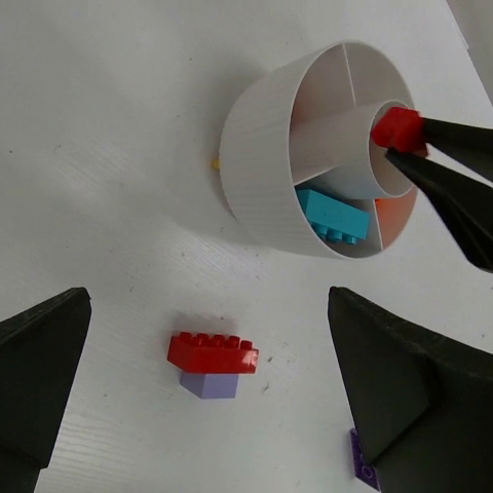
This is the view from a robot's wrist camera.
If the box drawn around the lilac brick located at x=220, y=385 is expanded until it covers the teal brick located at x=336, y=221 too, which vertical edge of the box stays where it was, the right or left one?

left

Looking through the camera, which side of the lilac brick located at x=220, y=385 does the teal brick located at x=336, y=221 not sit on, left or right?

left

In a top-to-bottom list of what's in the photo, would the lilac brick located at x=220, y=385 be placed after the teal brick located at x=336, y=221?

yes

